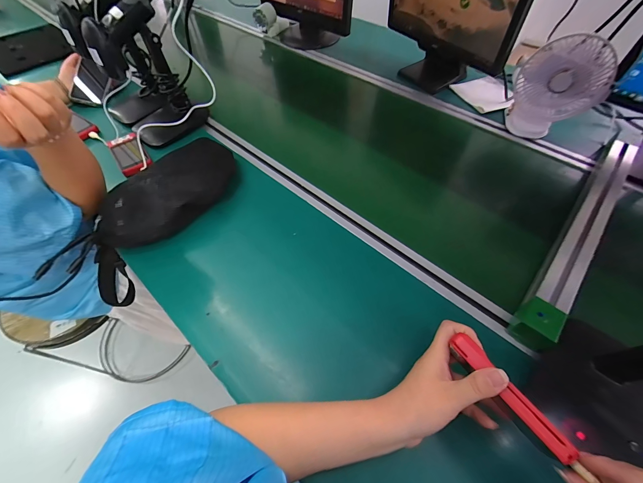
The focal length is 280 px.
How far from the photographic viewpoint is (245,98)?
153.4 centimetres

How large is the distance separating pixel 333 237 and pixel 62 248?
44.8cm

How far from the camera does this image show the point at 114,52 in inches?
19.70

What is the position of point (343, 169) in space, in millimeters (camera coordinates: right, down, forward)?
(91, -298, 1153)

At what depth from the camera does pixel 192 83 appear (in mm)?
1434

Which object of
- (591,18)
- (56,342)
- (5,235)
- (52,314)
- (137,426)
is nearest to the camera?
(137,426)

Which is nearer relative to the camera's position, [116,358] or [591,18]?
[591,18]

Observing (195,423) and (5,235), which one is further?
(5,235)

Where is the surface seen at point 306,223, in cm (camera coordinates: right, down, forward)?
(-2.8, -3.3, 51.4)

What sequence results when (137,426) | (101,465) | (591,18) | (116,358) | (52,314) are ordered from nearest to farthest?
(101,465), (137,426), (591,18), (52,314), (116,358)

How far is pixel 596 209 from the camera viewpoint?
18.32 inches

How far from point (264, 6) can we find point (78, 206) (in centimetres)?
84.4

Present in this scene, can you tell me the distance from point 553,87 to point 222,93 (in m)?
1.518

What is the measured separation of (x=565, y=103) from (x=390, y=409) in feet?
2.255

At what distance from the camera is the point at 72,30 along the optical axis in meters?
0.530

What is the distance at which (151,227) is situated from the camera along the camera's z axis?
18.18 inches

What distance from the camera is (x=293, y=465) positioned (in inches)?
10.66

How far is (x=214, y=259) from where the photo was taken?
0.475 meters

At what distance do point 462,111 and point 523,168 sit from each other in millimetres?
216

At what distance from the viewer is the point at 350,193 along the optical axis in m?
1.165

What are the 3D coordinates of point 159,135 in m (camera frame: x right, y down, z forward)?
(-0.379, -0.249, 0.651)

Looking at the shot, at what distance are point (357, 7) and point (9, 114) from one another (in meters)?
1.159

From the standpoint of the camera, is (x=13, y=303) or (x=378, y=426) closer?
(x=378, y=426)
